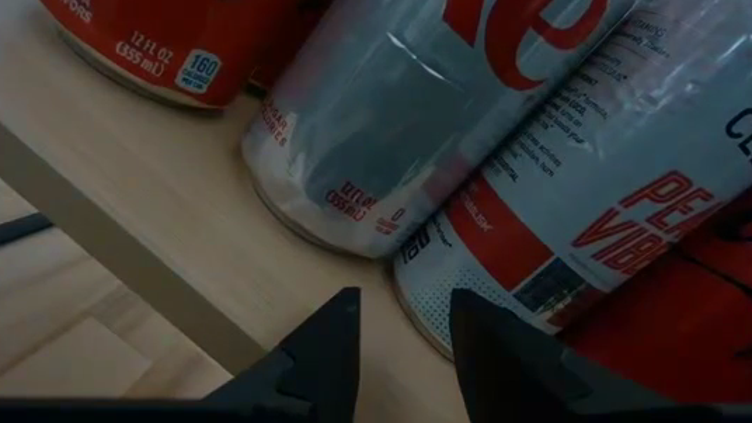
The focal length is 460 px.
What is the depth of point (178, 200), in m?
0.108
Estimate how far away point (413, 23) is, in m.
0.104
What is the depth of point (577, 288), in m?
0.120
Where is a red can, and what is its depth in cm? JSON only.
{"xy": [174, 33], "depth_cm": 11.9}
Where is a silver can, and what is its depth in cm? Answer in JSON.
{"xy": [676, 117], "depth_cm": 9.9}
